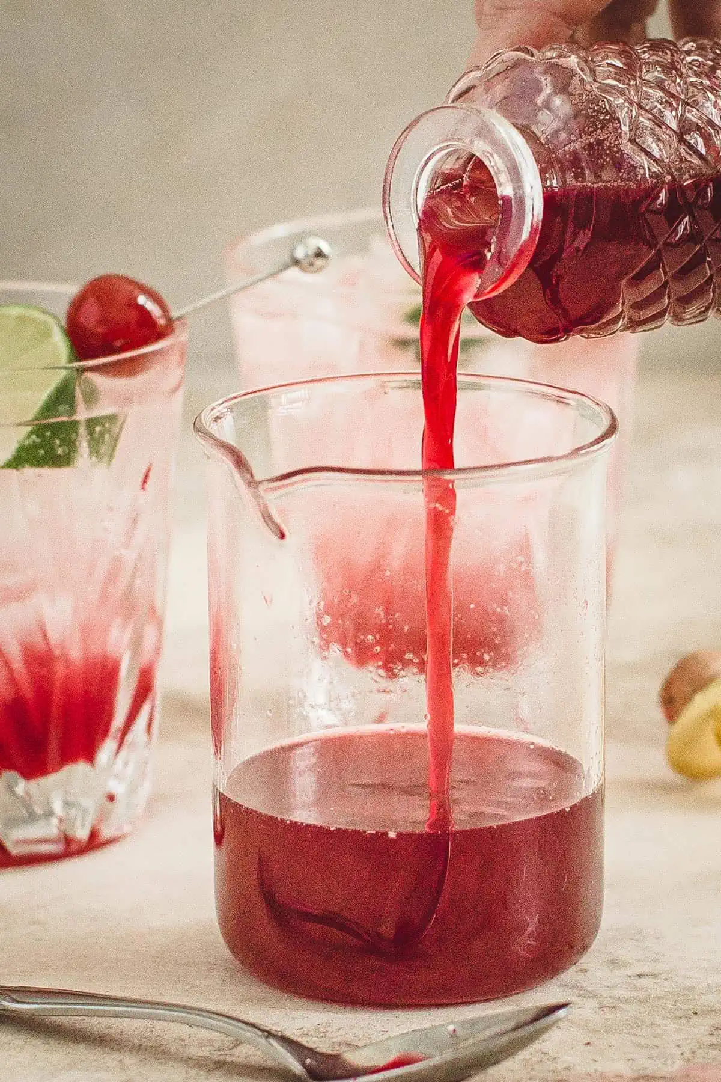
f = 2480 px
What width must the gripper clear to close on the clear glass measuring cup at [365, 689]? Use mm. Roughly is fine. Digits only.
=> 75
In the real world, how long is the red liquid stream at [440, 362]? Use mm. Roughly is fine. Digits only.
=> 125
What does the clear glass measuring cup at [365, 689] measure lengthwise? Use mm. Roughly is fine. Digits only.
=> 121
